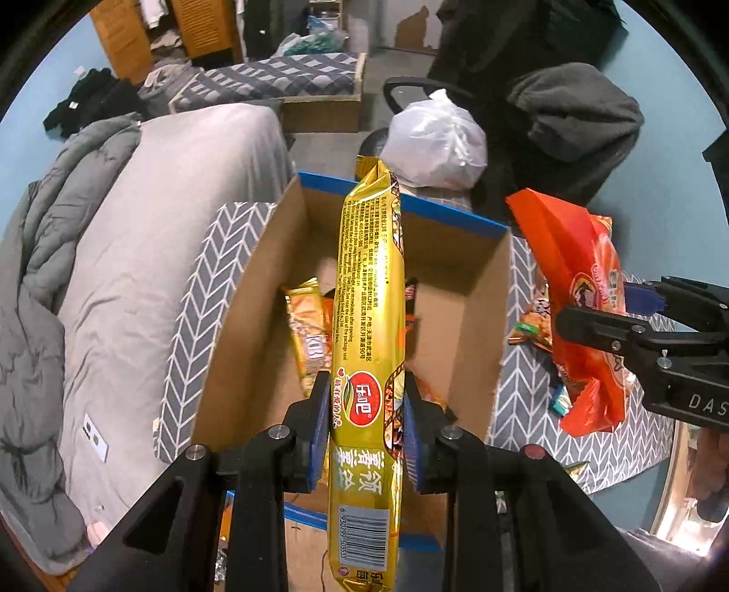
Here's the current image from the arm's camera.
Q1. Roughly how far is the open cardboard box near <460, 319> from the spot at pixel <141, 312> in the actual scene, in inches?
A1. 30 inches

Q2. Say the depth of the open cardboard box near <460, 319>. Report lengths in inches.
A2. 13 inches

Q3. depth from camera for the spot at pixel <449, 166>
Report lengths in inches.
A3. 22 inches

Q4. Depth to the patterned counter near <524, 383>, please. Report lengths in inches.
A4. 12 inches

Q5. Checking: how far is the spot at pixel <157, 139> from my camera right now, in inches?
A5. 31 inches

Q6. What's the camera depth reading for the spot at pixel <421, 466>, in inches?
A6. 3 inches

Q7. Estimate the camera's range to the spot at pixel <157, 142>. Report lengths in inches.
A7. 31 inches

Q8. Let me check the distance from the patterned counter near <524, 383> to the spot at pixel <416, 232>. Report lengths in inches.
A8. 9 inches

